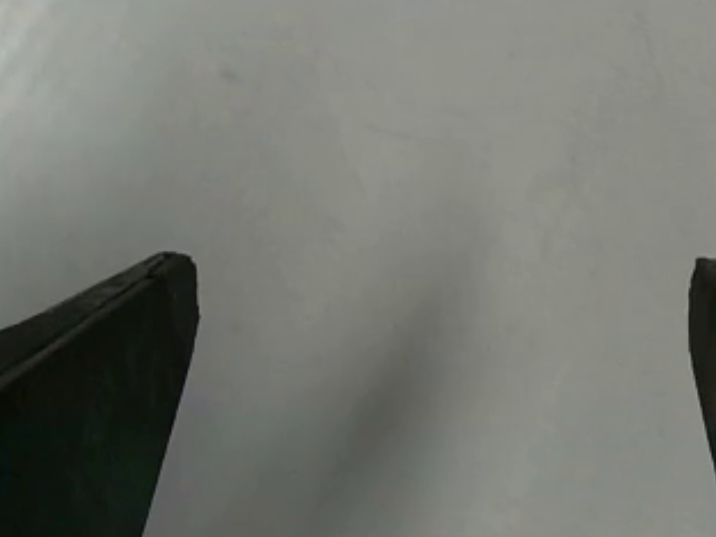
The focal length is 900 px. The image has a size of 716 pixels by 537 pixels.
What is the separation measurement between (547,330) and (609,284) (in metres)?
0.030

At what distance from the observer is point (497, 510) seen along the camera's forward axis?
0.303m

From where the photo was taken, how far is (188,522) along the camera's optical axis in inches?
10.39

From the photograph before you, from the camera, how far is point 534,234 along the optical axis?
30.0 centimetres

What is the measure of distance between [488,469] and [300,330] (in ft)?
0.268

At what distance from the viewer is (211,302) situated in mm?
261

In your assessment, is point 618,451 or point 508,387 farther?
point 618,451

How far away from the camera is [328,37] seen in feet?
0.876

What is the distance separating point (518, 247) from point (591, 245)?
1.20 inches

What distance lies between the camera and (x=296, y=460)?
0.274 m

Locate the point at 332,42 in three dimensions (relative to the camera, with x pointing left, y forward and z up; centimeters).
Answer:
(0.7, 26.8, 6.8)

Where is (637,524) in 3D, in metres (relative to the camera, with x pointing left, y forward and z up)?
(-0.102, 0.327, -0.093)

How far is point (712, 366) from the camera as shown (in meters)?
0.129

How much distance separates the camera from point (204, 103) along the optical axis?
0.255 meters

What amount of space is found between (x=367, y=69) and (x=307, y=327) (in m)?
0.080

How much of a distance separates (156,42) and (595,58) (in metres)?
0.150

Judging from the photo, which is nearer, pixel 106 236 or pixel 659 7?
pixel 106 236

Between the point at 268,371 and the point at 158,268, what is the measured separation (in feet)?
0.429

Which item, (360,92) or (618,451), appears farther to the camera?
(618,451)

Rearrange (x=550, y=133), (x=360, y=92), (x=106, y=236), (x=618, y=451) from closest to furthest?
(x=106, y=236)
(x=360, y=92)
(x=550, y=133)
(x=618, y=451)

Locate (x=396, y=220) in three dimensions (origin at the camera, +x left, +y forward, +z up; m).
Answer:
(-0.013, 0.280, 0.015)

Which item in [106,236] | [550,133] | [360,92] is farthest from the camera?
[550,133]

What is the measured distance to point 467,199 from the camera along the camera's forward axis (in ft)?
0.951
